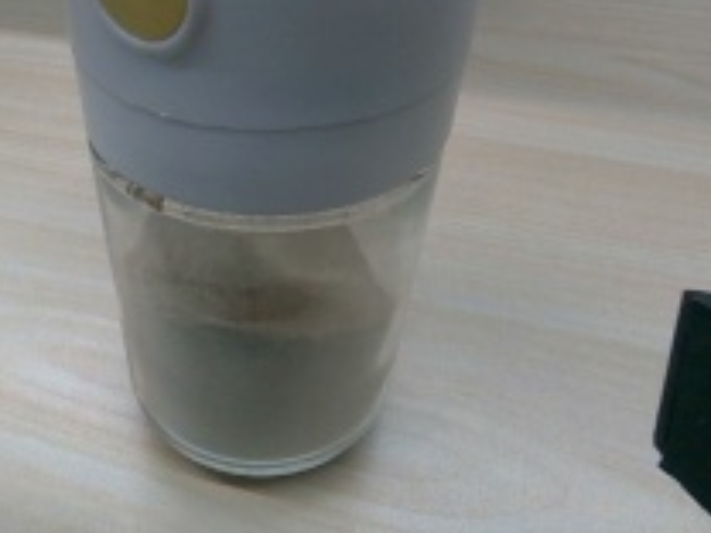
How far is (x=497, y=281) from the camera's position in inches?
8.09

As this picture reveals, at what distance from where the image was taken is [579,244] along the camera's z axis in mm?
220

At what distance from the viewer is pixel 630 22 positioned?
329 millimetres

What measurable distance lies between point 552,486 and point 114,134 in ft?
0.384

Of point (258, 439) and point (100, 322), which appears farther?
point (100, 322)

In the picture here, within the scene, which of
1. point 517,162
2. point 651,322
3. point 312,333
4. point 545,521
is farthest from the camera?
point 517,162

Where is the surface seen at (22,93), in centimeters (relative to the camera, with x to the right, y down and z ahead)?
(-12.3, -6.4, 25.9)

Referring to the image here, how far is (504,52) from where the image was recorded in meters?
0.304

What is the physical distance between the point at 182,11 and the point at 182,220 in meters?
0.030

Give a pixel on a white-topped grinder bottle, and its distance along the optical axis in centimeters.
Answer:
[275,158], 8.3 centimeters

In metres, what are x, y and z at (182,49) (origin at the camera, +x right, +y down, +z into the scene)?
(-0.017, -0.022, 0.072)

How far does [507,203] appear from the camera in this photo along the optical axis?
0.232m

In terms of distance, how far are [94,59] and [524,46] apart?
0.842ft

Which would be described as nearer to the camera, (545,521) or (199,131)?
(199,131)

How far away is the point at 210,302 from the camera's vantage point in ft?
0.341

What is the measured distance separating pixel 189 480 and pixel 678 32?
27.7cm

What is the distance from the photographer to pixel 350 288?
106 millimetres

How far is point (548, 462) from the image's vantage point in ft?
0.539
